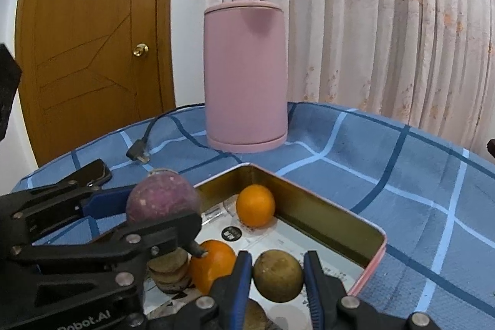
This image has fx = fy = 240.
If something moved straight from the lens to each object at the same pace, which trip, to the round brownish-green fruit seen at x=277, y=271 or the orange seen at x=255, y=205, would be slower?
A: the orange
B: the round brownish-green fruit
A
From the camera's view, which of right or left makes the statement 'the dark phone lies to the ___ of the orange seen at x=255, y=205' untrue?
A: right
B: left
A
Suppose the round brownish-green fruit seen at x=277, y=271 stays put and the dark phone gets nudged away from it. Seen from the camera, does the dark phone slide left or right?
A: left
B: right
A
